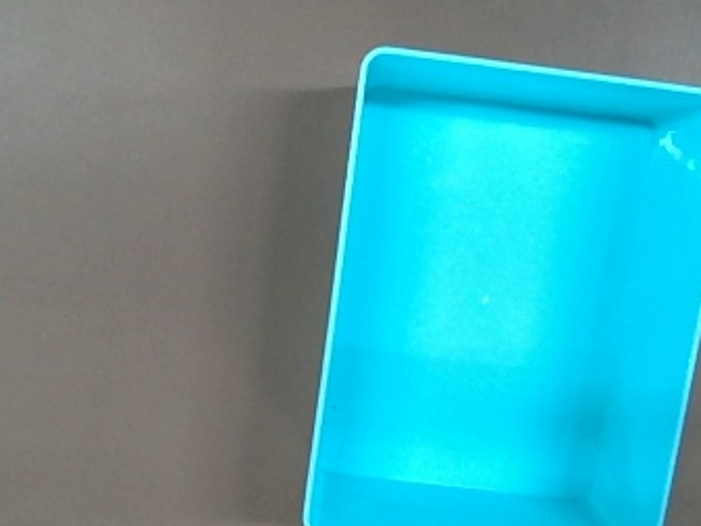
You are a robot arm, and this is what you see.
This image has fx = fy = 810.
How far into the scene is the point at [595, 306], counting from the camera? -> I'd say 630 millimetres.
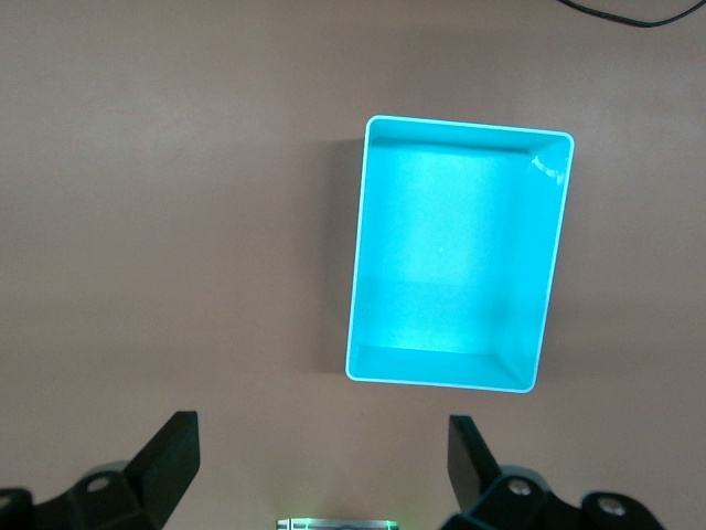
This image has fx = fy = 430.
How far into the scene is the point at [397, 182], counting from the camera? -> I'd say 595 millimetres.
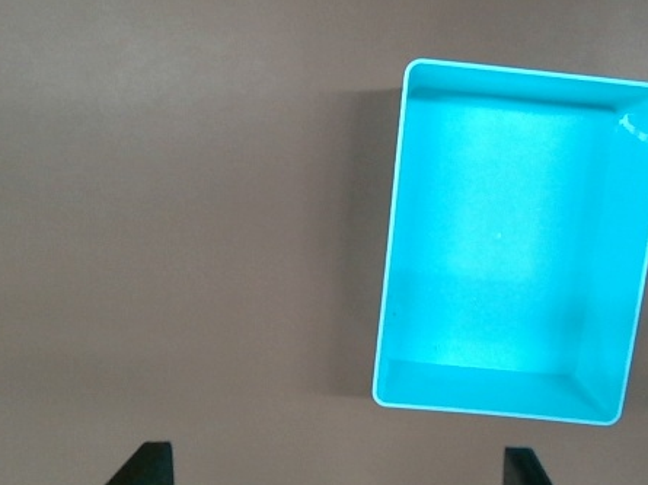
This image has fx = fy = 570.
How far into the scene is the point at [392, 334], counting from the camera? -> I'd say 627 millimetres.
